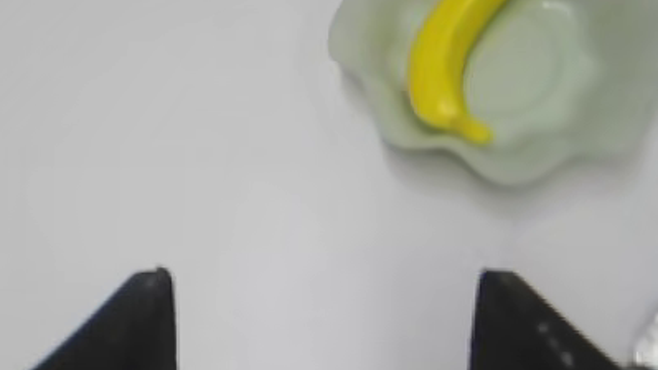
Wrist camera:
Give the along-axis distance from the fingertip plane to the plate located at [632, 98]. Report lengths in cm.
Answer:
36.5 cm.
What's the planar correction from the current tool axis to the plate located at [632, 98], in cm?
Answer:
19.6 cm right, then 9.9 cm down.
